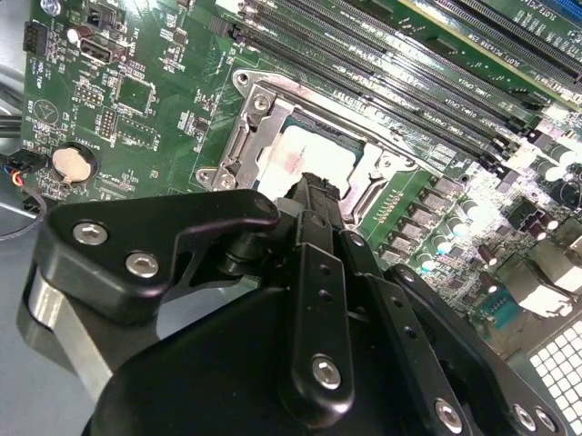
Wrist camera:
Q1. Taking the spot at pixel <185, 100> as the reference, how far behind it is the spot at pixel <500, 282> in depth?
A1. 1.8 in

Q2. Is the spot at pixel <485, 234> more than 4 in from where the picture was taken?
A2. yes

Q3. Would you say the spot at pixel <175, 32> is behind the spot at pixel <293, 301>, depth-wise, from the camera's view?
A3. yes

